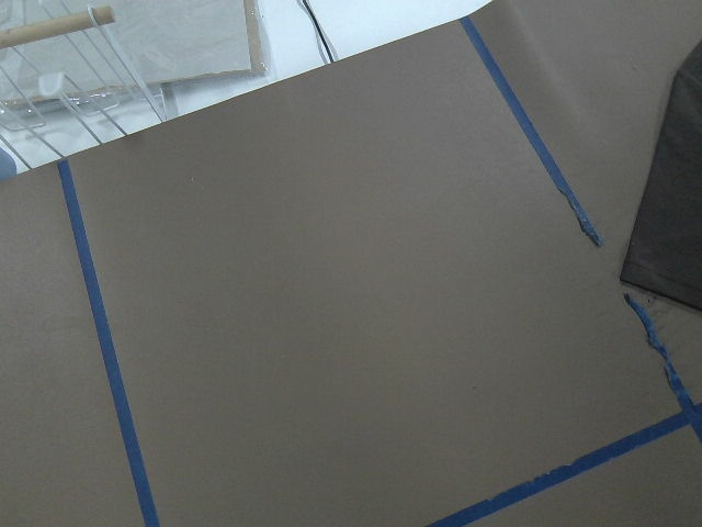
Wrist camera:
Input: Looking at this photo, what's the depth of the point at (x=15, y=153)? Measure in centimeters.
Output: About 50.6cm.
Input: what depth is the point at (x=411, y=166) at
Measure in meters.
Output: About 0.454m.
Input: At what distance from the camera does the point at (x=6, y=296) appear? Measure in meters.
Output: About 0.430m.
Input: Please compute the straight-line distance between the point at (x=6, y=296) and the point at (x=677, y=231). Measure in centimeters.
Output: About 56.9cm.
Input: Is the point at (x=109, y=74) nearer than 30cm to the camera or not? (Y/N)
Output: N.
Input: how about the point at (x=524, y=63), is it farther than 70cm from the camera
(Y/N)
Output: N.
